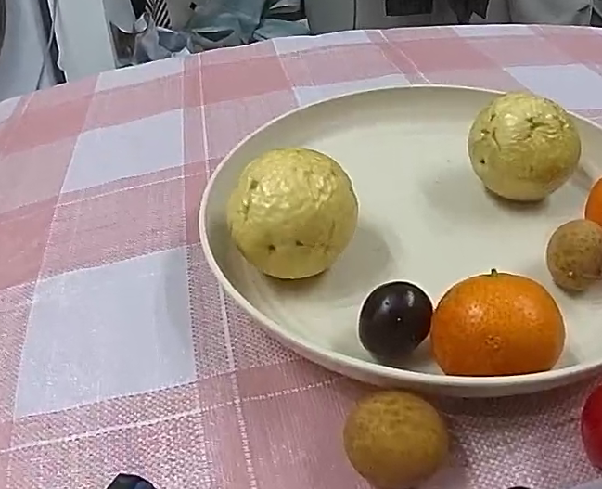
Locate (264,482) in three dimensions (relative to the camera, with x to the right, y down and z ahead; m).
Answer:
(-0.012, 0.069, 0.157)

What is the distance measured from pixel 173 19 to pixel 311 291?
66.63 inches

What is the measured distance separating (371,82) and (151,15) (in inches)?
59.34

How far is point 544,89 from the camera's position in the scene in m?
0.36

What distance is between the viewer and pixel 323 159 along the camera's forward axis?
20.1cm

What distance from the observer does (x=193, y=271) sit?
23.5 cm

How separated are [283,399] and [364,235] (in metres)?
0.08

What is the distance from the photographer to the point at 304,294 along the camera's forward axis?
0.690ft

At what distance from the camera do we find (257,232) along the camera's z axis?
192 mm

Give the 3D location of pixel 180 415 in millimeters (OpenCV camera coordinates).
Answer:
(-41, 55, 180)

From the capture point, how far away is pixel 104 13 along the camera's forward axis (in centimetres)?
118.3

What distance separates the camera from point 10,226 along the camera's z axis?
0.28 meters

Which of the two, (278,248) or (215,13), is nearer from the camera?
(278,248)

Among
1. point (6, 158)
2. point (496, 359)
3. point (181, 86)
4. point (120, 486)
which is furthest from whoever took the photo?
point (181, 86)

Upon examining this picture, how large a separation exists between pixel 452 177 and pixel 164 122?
189 millimetres

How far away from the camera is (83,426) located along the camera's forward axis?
7.03 inches

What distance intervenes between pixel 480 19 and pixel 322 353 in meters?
1.07

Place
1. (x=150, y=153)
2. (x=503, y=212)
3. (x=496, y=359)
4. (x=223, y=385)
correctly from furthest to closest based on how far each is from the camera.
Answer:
1. (x=150, y=153)
2. (x=503, y=212)
3. (x=223, y=385)
4. (x=496, y=359)

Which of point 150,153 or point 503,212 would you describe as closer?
point 503,212

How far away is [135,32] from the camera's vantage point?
1291mm

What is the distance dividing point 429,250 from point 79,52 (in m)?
1.24

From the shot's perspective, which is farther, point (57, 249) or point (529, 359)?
point (57, 249)

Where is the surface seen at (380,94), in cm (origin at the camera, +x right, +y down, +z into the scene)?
(4.0, -8.0, 29.4)
